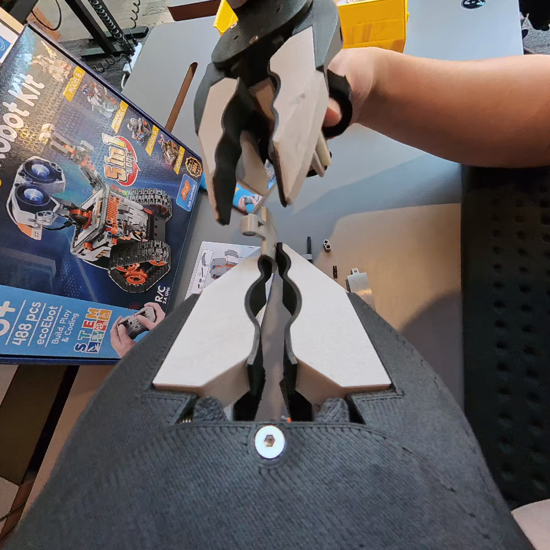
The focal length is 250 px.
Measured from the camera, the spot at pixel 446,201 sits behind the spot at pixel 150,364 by 26 centimetres.
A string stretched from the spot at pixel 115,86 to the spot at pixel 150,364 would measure 244 centimetres.
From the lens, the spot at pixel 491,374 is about 25 centimetres away.
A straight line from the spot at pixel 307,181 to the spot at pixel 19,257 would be 35 centimetres long.
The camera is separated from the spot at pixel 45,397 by 37 centimetres.
